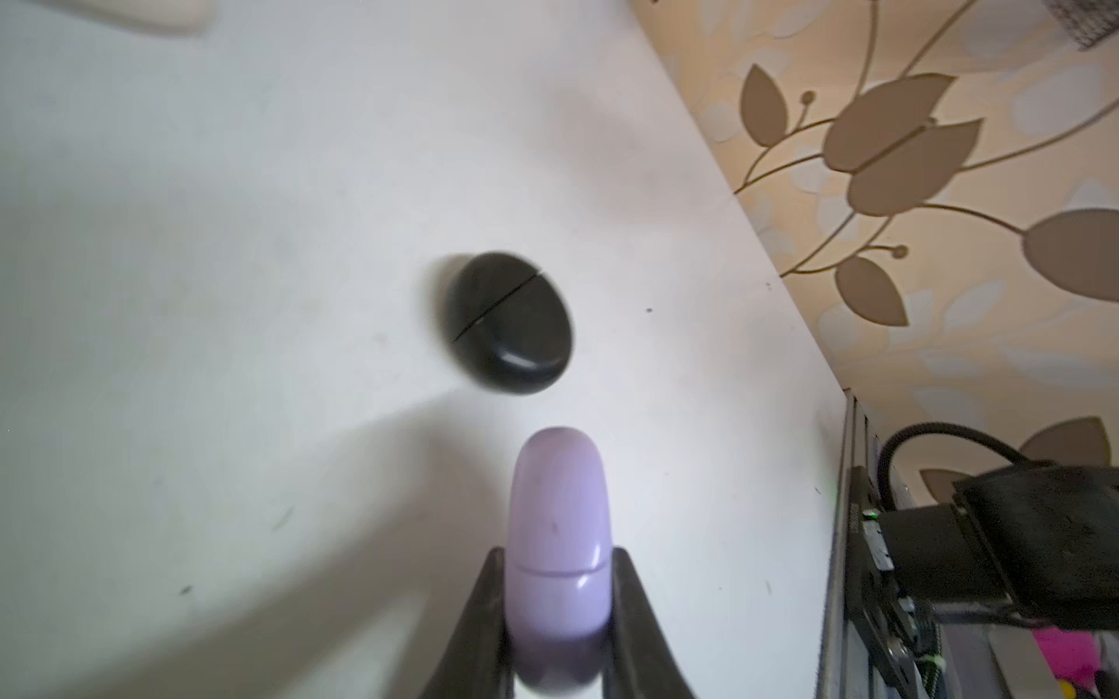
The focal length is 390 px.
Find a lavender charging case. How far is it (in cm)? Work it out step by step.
Location: (561, 544)
Edge pixels: (506, 559), (610, 561)
Size in the image = √((610 − 506)² + (561 − 559)²) = 104 px
Physical size ≈ 1.9 cm
Depth = focal length × physical size / size in the image = 390 × 1.9 / 104 = 7.1 cm
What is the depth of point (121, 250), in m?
0.08
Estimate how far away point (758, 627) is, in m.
0.18
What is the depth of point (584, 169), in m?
0.26
